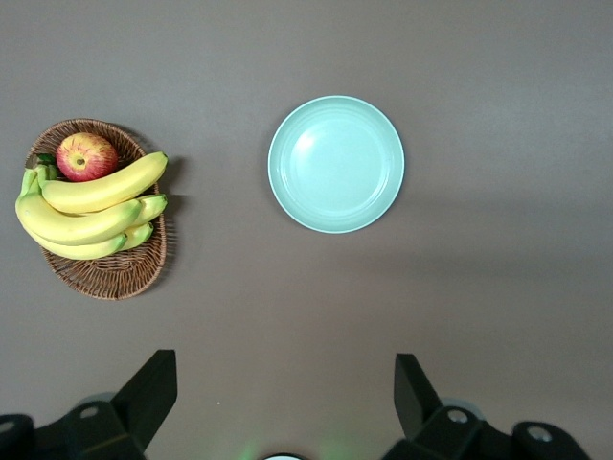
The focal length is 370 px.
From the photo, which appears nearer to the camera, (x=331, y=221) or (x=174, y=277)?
(x=331, y=221)

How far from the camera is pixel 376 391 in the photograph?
0.64 meters

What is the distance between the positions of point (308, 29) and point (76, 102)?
36.4 centimetres

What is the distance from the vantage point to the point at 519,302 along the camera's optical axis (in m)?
0.60

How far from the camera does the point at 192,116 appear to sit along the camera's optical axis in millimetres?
554

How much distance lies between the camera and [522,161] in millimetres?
552

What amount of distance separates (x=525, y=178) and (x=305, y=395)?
506 mm

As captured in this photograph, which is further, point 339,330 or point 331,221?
point 339,330

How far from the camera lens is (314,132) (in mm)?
550

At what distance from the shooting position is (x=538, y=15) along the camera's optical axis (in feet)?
1.67

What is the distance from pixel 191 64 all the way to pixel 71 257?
0.32m

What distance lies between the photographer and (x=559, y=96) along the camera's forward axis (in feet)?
1.74

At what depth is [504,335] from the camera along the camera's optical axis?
613mm

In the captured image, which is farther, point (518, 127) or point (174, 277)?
point (174, 277)

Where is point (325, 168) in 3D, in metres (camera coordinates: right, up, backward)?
(0.024, 0.100, -0.562)

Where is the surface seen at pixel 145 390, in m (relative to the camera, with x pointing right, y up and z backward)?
(-0.054, -0.052, -0.122)

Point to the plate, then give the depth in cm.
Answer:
(335,162), 55.9 cm

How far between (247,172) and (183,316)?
10.62 inches
